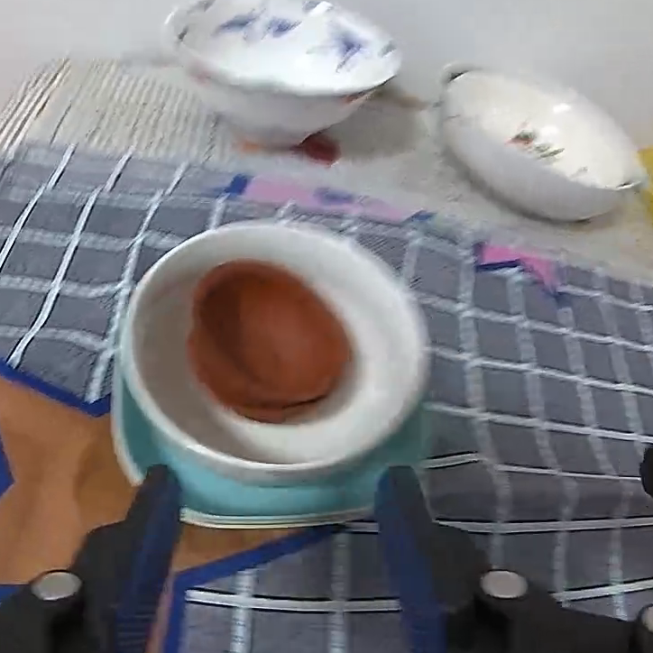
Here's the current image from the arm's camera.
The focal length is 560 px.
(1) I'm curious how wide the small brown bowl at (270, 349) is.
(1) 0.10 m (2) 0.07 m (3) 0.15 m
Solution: 2
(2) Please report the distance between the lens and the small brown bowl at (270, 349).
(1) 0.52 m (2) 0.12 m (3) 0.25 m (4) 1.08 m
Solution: 3
